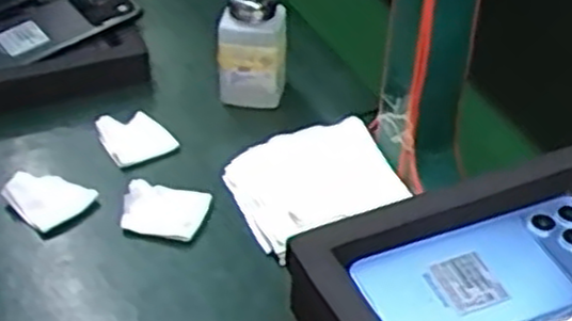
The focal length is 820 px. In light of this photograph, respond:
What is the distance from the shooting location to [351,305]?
1.413 feet

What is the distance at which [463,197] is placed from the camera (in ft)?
1.615

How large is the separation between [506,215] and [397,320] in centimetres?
11.0

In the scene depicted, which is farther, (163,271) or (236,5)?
(236,5)

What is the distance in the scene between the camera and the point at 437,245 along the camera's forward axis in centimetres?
48.0

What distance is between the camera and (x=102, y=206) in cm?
60.1

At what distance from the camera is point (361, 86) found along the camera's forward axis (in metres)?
0.733

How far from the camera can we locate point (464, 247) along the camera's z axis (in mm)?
478

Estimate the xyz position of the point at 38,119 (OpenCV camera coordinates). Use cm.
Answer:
(-19.8, -3.3, 67.2)

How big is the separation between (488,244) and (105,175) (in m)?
0.299

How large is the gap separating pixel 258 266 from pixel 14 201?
179mm

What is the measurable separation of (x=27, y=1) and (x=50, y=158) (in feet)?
0.608

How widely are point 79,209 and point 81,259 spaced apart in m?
0.049

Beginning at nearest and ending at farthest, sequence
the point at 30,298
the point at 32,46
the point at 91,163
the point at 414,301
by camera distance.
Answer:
the point at 414,301 → the point at 30,298 → the point at 91,163 → the point at 32,46

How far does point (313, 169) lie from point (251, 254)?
97 mm

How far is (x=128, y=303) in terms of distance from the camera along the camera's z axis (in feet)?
1.783

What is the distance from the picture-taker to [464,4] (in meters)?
0.551

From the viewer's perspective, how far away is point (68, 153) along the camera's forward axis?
2.116 ft

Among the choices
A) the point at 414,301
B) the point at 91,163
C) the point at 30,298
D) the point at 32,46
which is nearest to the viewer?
the point at 414,301

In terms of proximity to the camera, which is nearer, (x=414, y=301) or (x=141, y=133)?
(x=414, y=301)

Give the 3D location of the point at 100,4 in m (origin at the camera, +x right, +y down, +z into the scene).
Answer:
(-0.163, -0.138, 0.735)

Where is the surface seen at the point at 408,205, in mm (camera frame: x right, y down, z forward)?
(73, 27, 487)

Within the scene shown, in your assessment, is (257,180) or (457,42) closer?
(457,42)
